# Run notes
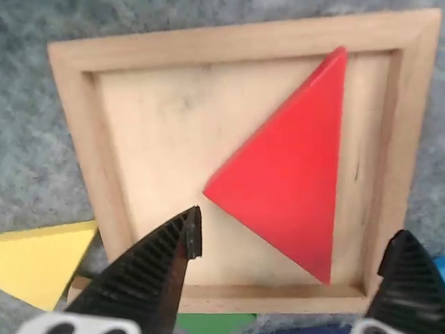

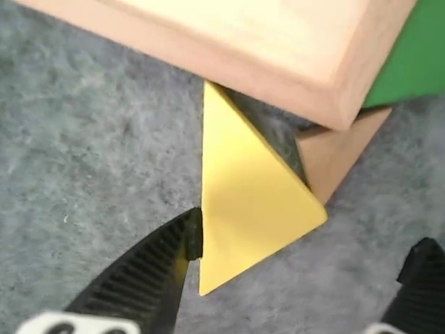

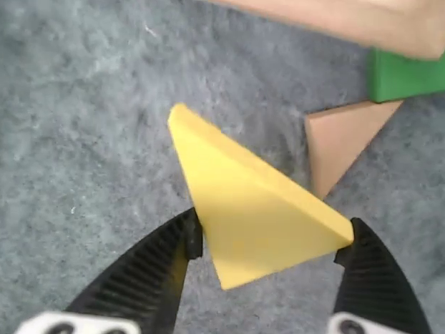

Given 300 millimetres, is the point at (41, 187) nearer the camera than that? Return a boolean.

True

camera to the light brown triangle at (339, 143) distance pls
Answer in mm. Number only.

122

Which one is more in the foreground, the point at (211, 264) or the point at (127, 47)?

point at (127, 47)

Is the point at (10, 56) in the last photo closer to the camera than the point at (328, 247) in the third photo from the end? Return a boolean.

True

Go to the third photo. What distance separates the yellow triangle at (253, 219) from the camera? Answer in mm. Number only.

111

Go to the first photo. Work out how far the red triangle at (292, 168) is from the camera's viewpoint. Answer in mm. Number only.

132

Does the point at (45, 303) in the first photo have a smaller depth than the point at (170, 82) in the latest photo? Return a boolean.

False

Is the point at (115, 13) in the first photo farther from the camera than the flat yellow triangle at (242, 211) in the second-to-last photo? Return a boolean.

False

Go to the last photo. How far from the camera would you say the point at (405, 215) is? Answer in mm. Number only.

141

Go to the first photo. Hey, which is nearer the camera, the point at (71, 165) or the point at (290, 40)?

point at (290, 40)

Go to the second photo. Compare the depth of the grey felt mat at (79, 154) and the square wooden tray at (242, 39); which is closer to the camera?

square wooden tray

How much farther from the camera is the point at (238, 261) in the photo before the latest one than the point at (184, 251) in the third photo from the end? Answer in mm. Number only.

35

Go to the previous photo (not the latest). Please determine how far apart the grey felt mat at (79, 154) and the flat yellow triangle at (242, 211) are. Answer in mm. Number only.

71

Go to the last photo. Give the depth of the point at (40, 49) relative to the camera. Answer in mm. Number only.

115

